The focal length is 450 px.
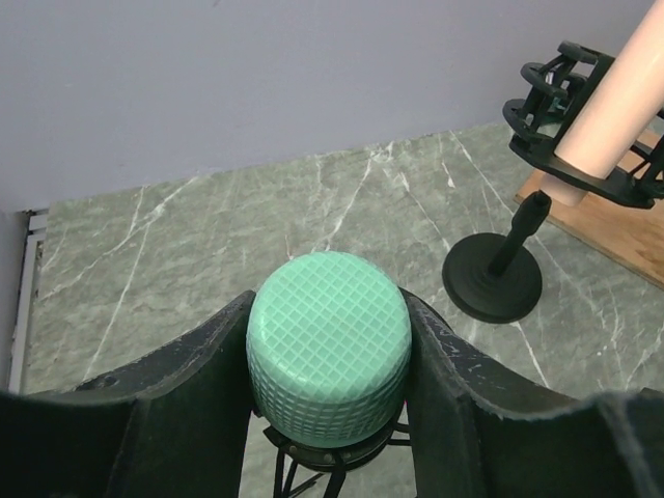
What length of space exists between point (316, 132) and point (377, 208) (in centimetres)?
12.5

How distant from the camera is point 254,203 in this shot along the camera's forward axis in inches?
22.23

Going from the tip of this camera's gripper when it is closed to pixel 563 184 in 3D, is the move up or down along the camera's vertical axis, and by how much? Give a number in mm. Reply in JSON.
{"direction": "up", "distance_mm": 54}

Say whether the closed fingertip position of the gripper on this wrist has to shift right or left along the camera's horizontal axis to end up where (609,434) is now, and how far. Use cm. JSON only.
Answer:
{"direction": "right", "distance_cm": 2.2}

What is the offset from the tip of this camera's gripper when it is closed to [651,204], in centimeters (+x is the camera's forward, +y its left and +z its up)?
(6.9, -16.1, 4.1)

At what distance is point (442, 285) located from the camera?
1.634 ft

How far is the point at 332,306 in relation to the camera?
4.51 inches

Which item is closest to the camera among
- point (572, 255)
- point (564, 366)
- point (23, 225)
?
point (564, 366)

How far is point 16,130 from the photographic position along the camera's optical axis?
491 mm

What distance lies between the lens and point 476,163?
0.590 meters

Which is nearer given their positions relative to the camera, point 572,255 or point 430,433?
point 430,433

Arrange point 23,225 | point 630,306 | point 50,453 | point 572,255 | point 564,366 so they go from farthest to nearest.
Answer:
point 23,225 > point 572,255 > point 630,306 > point 564,366 > point 50,453

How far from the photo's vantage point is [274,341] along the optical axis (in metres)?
0.108

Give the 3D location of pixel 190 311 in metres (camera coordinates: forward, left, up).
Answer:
(0.491, 0.153, -0.068)

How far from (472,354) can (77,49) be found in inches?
19.15

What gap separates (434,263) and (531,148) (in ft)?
0.942

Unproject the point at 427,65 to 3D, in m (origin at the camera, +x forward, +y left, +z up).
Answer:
(0.531, -0.115, 0.219)

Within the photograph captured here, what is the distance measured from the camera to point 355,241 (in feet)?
1.744

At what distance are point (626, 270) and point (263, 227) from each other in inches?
16.93

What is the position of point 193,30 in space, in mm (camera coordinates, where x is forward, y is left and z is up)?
(442, 135, 213)

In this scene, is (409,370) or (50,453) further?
(409,370)

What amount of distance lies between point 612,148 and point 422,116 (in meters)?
0.393

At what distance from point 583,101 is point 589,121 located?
0.67 inches

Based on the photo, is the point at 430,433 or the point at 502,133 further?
the point at 502,133

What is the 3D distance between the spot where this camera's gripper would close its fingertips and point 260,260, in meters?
0.381

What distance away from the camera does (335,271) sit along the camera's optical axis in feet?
0.398

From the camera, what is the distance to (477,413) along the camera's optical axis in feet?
0.197
